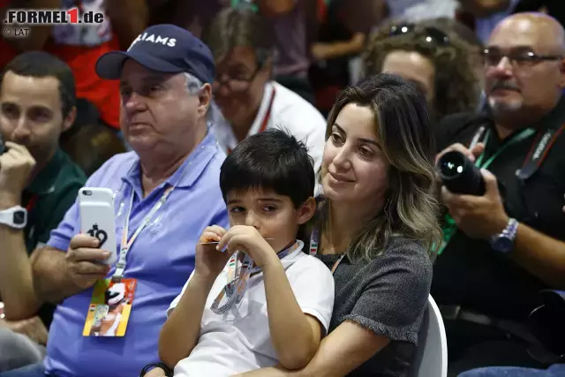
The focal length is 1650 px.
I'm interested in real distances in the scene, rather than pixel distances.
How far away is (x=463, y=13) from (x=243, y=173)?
572 cm

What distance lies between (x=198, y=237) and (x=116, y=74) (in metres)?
0.85

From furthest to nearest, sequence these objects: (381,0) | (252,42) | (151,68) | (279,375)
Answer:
(381,0)
(252,42)
(151,68)
(279,375)

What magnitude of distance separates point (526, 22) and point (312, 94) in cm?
295

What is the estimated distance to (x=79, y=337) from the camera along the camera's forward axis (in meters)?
4.88

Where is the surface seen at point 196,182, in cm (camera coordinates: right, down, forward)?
(-27, -2, 513)

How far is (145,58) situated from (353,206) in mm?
1232

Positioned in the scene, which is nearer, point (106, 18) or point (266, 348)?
point (266, 348)

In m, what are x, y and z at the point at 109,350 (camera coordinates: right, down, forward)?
(-0.50, 0.47, 4.79)

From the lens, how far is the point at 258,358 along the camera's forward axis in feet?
12.7

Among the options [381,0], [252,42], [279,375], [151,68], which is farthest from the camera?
[381,0]

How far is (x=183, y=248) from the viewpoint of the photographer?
4852mm

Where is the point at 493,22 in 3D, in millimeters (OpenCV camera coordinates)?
(1138, -897, 8930)

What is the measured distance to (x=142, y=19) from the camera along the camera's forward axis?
850 cm

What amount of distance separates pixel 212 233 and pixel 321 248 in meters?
0.54

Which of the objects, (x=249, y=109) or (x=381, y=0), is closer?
(x=249, y=109)

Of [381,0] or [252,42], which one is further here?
[381,0]

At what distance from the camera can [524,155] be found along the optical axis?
5.80m

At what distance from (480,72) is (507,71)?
1687 millimetres

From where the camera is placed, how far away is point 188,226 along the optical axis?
491cm

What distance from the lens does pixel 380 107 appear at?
4008mm

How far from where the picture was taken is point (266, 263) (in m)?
3.69

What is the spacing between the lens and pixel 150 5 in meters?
8.80
